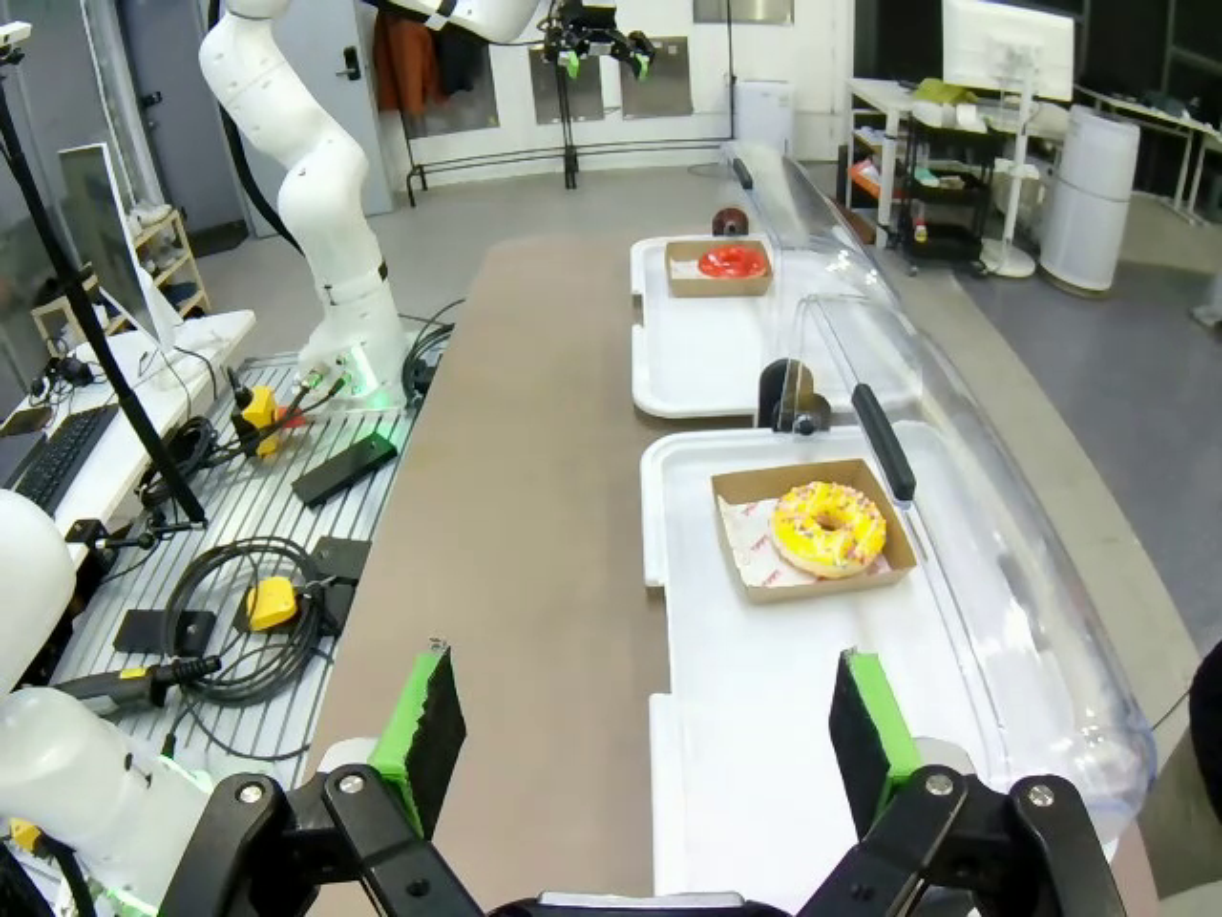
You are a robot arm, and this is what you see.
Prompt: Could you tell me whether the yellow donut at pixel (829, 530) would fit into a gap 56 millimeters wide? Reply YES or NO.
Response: NO

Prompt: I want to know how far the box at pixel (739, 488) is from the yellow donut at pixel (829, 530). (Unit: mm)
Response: About 91 millimeters, straight-line.

